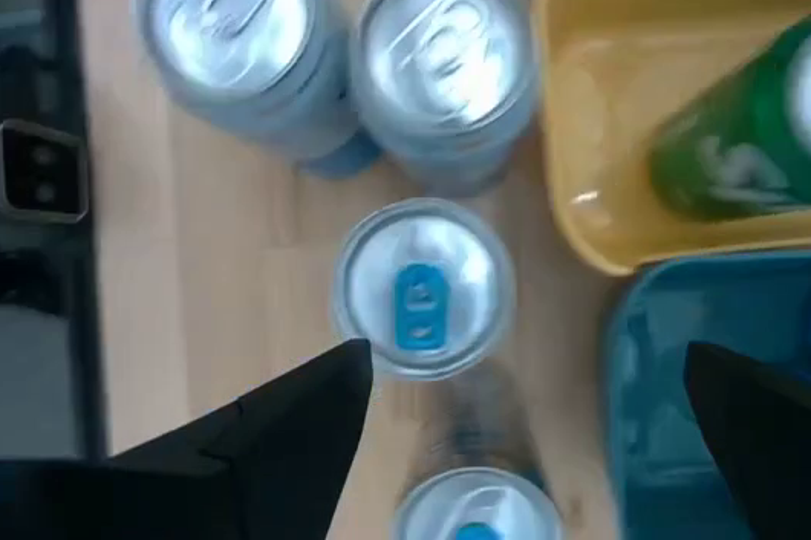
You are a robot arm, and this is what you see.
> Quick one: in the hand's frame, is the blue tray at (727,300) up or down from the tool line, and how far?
down 2.2 inches
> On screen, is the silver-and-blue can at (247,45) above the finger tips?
yes
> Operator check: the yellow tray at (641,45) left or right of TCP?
right
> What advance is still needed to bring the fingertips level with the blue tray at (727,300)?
5.9 inches
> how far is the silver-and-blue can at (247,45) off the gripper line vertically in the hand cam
up 2.6 inches
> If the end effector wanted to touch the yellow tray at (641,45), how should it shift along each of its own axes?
right 3.0 inches, up 2.9 inches, forward 7.6 inches
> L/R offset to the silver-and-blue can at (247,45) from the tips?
left 3.0 inches
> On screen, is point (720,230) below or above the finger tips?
above
